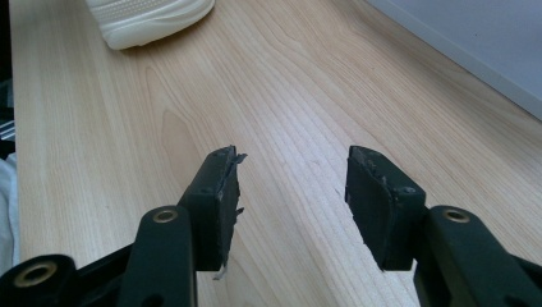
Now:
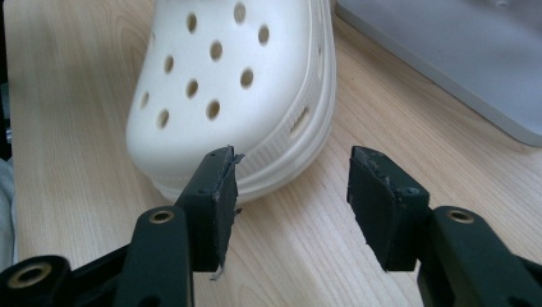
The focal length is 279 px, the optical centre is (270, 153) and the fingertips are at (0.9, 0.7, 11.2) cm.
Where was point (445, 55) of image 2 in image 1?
[484, 39]
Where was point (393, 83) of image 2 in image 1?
[420, 74]
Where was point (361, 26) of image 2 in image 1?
[384, 6]
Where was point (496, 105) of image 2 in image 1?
out of view
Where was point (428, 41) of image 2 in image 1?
[464, 23]
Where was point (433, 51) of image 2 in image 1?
[470, 35]
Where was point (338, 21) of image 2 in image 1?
[358, 1]
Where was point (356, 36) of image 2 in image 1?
[378, 18]
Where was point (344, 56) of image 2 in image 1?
[363, 43]
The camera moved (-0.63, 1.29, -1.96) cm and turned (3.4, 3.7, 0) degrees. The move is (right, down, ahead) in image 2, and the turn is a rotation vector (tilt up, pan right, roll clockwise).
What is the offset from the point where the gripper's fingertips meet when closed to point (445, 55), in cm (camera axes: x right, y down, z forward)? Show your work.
In image 1: (484, 39)
Lens distortion: small
Without the rotation = (484, 39) rotated by (-3.4, -3.7, 0) degrees = (453, 62)
Parallax in x = 453 - 445 = 8 px, too small to triangulate
Depth ≈ 25.0 cm
Right of the camera ≈ 15.9 cm
Down from the camera ≈ -8.8 cm
From the fingertips = (right, down, depth) - fingertips = (15.9, -8.8, 25.0) - (0.9, 0.7, 11.2) = (15.0, -9.5, 13.8) cm
Is that point where the fingertips would close? no
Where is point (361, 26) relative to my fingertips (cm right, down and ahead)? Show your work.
In image 1: (384, 6)
Lens distortion: small
Without the rotation = (384, 6) rotated by (-3.4, -3.7, 0) degrees = (361, 30)
Parallax in y = 30 - 26 = 4 px, too small to triangulate
Depth ≈ 28.3 cm
Right of the camera = (x - centre x) · depth / focal length = (361 - 270) · 28.3 / 279 = 9.2 cm
Down from the camera = (y - centre y) · depth / focal length = (26 - 153) · 28.3 / 279 = -12.9 cm
From the fingertips = (right, down, depth) - fingertips = (9.2, -12.9, 28.3) - (0.9, 0.7, 11.2) = (8.3, -13.6, 17.1) cm
Is that point where the fingertips would close? no
